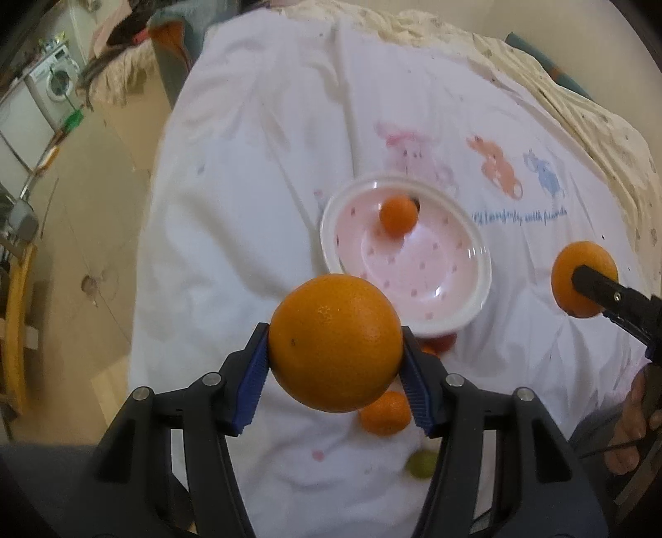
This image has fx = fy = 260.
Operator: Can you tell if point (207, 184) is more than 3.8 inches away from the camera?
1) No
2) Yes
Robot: 2
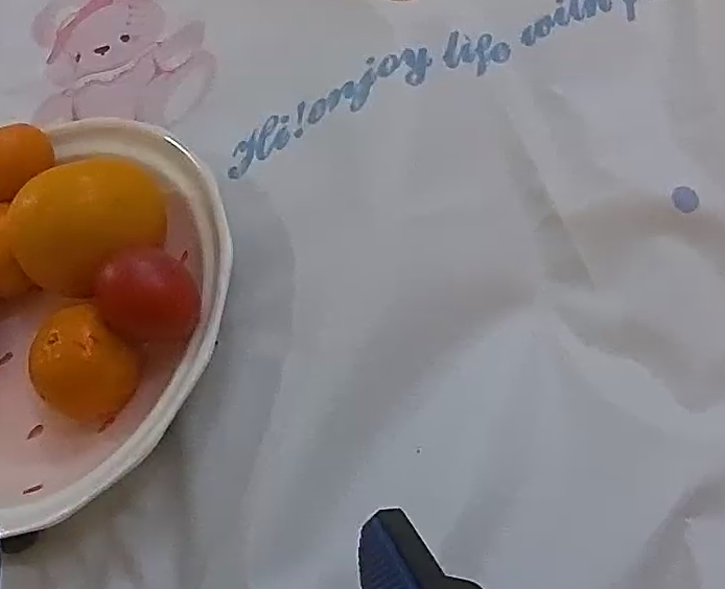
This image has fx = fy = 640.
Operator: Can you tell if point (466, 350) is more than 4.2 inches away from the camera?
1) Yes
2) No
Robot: 1
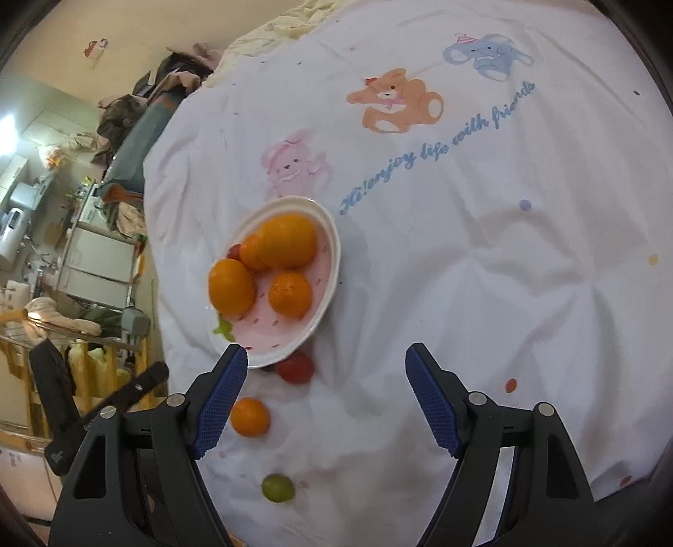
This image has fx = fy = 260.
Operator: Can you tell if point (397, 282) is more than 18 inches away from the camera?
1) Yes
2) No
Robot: 2
